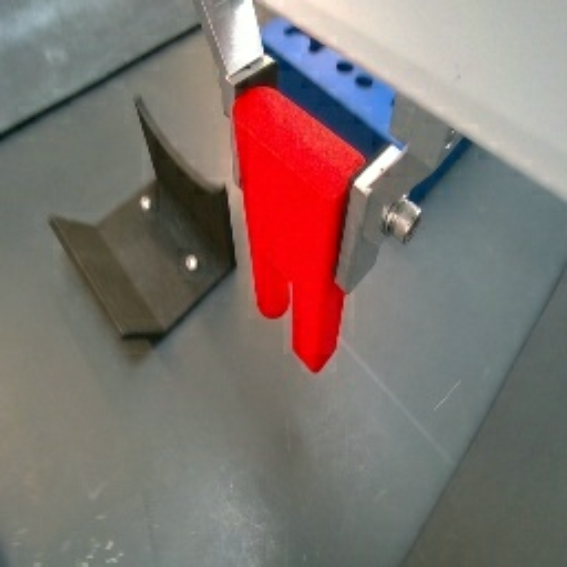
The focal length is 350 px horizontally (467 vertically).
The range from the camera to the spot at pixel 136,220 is 0.330m.
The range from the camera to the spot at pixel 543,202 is 0.348m.
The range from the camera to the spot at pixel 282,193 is 0.128m.
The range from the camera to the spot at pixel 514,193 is 0.353m.
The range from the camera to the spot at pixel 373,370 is 0.272m.
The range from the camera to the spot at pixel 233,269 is 0.314m.
